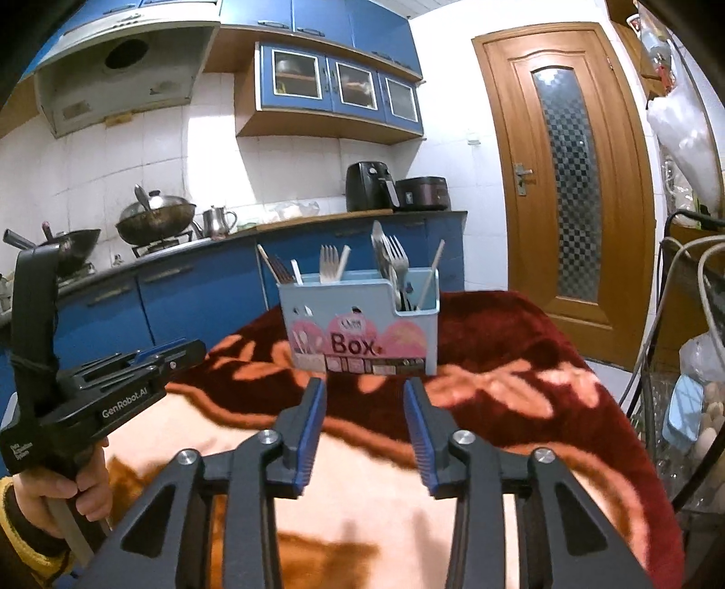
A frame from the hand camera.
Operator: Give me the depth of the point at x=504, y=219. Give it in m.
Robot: The point at x=504, y=219 appears at a camera distance of 1.34 m.
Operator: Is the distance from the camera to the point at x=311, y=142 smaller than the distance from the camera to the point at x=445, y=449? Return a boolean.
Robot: False
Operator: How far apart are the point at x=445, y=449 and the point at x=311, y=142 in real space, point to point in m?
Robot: The straight-line distance between the point at x=445, y=449 and the point at x=311, y=142 is 1.63 m.
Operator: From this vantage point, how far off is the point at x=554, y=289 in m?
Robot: The depth of the point at x=554, y=289 is 1.24 m.
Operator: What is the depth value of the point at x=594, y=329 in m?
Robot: From where the picture was taken, the point at x=594, y=329 is about 1.09 m away.
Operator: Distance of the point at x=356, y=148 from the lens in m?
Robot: The photo places the point at x=356, y=148 at a depth of 1.52 m.
